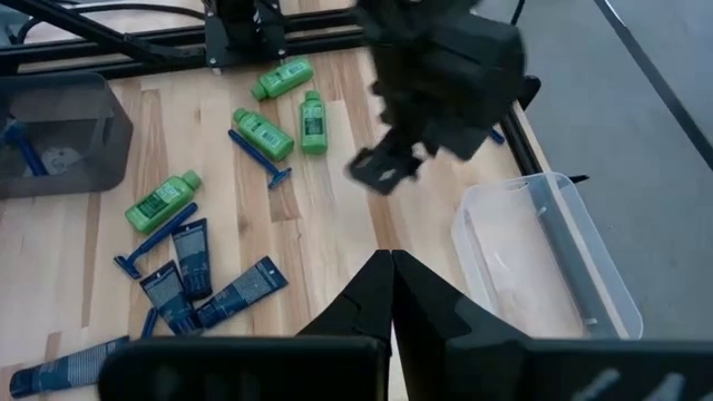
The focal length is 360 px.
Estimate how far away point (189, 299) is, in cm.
42.0
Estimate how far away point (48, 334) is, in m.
0.412
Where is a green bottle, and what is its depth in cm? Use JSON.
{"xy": [152, 211], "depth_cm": 45.4}
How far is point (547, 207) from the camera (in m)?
0.474
